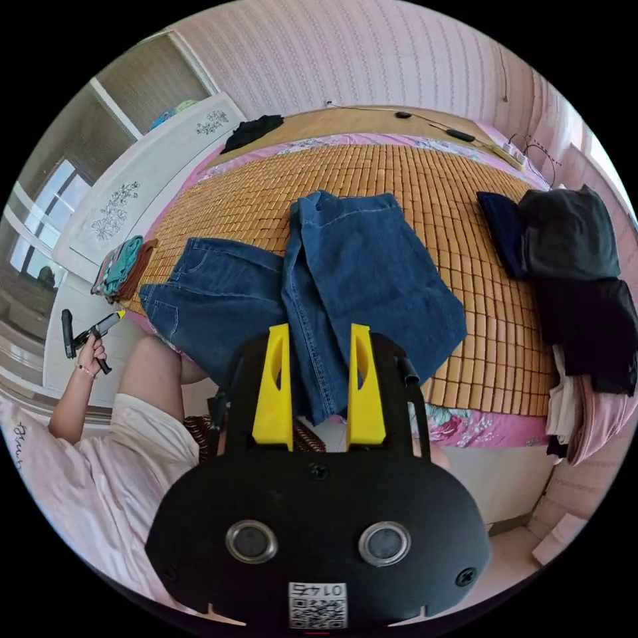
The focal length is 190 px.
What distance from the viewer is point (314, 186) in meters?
0.516

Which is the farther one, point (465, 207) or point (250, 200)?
point (250, 200)

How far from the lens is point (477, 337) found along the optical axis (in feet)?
0.903

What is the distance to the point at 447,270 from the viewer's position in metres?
0.326

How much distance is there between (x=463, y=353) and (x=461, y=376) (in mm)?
41

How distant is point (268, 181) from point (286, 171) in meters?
0.084

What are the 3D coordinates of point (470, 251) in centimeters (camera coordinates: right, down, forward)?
(34.1, -16.8, 32.3)

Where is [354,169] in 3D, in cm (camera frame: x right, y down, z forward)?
(11.5, -53.5, 50.6)

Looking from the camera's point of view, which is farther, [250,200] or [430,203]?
[250,200]

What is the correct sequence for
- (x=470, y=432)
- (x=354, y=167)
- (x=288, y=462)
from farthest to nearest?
(x=354, y=167) > (x=470, y=432) > (x=288, y=462)

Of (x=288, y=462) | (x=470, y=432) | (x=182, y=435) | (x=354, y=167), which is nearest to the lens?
(x=288, y=462)

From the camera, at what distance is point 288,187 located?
54.9cm

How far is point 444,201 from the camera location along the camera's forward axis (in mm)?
383

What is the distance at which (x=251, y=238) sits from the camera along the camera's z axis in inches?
19.45

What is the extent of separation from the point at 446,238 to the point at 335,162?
0.511m

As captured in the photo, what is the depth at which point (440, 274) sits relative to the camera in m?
0.329

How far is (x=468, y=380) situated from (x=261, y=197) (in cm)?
79.7

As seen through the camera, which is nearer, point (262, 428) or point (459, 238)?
point (262, 428)

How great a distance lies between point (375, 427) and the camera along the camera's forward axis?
0.062m

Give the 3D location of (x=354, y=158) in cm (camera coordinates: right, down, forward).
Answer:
(12.7, -63.2, 53.3)

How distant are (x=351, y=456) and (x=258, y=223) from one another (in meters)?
0.621

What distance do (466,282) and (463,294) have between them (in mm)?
30

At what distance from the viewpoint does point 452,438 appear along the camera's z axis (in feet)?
0.825
